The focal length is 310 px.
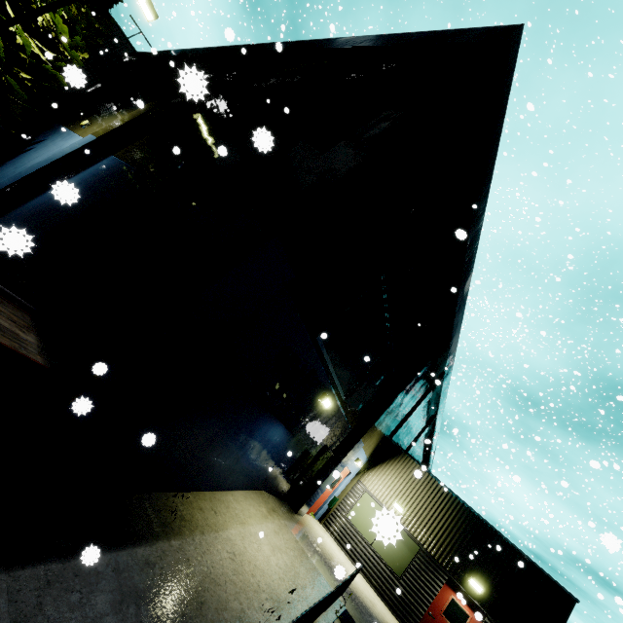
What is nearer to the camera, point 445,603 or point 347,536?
point 445,603

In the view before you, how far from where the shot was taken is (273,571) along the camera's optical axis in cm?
670

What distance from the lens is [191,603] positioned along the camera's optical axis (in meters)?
4.78

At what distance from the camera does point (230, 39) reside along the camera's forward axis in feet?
13.9

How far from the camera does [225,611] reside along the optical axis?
5062 millimetres

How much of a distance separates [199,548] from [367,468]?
10967mm

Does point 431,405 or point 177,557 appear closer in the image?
point 177,557

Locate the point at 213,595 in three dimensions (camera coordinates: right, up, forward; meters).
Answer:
(-1.62, -4.71, 5.17)

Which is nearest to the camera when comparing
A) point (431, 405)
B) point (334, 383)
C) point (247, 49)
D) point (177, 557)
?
point (177, 557)

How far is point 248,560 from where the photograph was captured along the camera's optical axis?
255 inches

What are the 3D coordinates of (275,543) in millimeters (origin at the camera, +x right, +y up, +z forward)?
(-872, -5700, 7648)

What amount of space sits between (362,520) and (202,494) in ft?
32.2

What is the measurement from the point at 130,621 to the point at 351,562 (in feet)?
39.5

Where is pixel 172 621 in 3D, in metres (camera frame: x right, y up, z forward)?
(-1.94, -4.33, 4.35)

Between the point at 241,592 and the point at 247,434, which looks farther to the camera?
the point at 247,434

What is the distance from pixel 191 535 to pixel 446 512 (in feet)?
39.0

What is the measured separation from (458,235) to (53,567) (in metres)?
6.44

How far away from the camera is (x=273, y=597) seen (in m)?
6.07

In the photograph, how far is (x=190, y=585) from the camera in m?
5.02

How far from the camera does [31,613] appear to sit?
3.38m

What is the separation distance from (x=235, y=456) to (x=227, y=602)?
273 centimetres

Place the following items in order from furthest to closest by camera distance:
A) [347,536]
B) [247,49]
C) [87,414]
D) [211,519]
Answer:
1. [347,536]
2. [247,49]
3. [211,519]
4. [87,414]

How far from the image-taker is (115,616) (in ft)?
12.8
